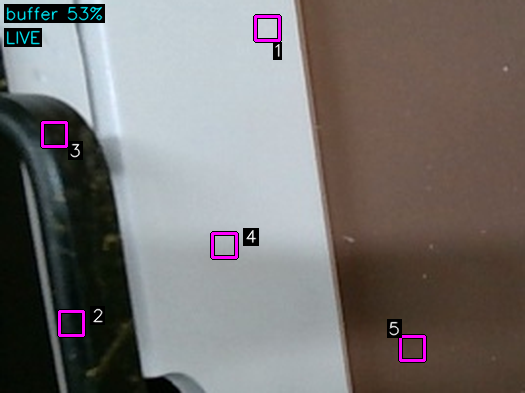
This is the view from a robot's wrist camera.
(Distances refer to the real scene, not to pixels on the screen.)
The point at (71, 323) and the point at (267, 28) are 150 mm apart.
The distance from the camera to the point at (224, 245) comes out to 221 mm.
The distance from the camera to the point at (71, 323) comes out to 131 mm.
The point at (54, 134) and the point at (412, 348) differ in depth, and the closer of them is the point at (54, 134).
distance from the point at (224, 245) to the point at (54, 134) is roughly 95 mm
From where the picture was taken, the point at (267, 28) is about 256 mm away.
